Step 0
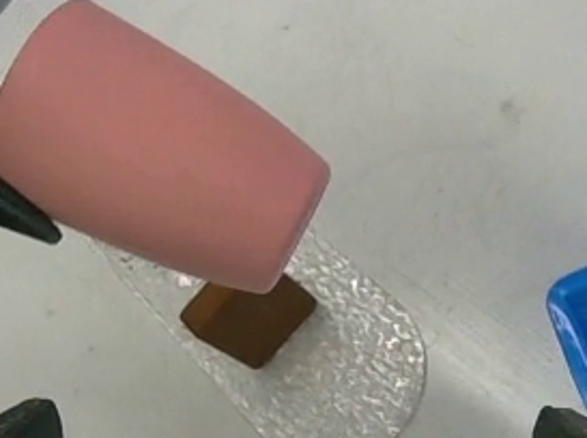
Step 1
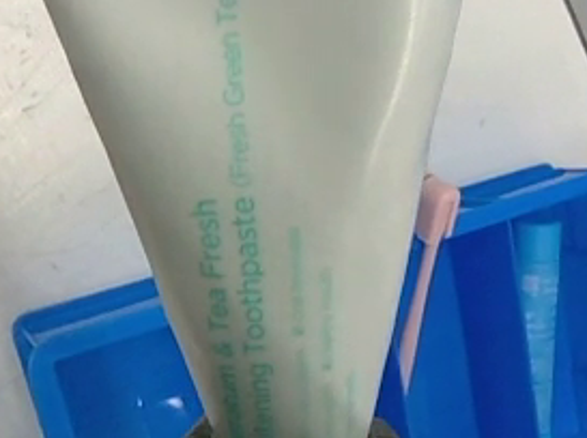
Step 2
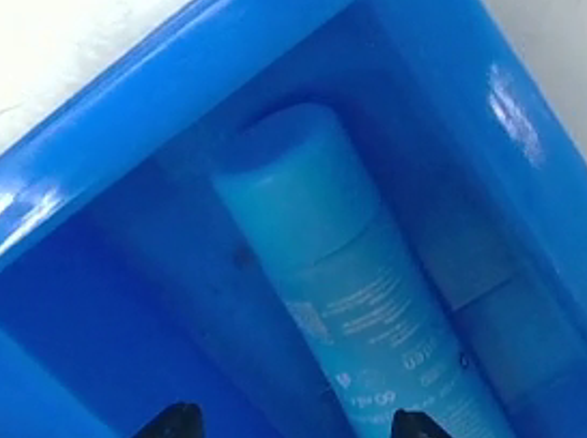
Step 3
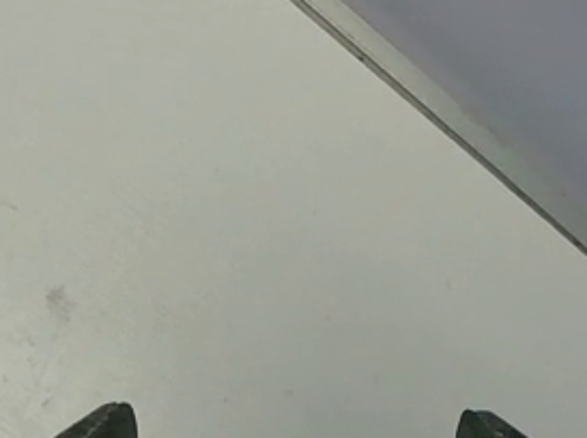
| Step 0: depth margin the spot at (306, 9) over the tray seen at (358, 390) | 15.2 cm. |
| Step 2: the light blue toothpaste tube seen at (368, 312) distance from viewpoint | 18.4 cm. |
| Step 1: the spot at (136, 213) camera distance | 9.4 cm. |
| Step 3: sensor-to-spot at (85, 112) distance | 51.6 cm. |
